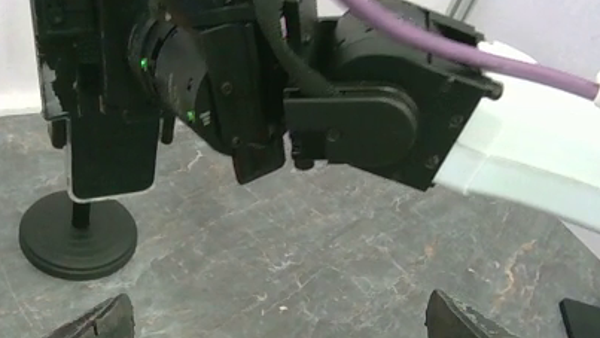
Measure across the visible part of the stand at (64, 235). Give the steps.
Real size: about 11.0 cm
Edge pixels: (19, 227), (135, 248)
Size in the image = sqrt((135 - 19)^2 + (248 - 227)^2) = 118 px
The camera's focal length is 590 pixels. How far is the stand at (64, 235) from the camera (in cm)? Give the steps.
Distance = focal length * real size / size in the image = 590 * 11.0 / 118 = 55.0 cm
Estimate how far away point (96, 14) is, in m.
0.322
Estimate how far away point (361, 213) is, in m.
0.739
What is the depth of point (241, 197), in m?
0.698
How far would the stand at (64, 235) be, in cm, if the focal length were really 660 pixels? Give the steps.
Distance = focal length * real size / size in the image = 660 * 11.0 / 118 = 61.5 cm
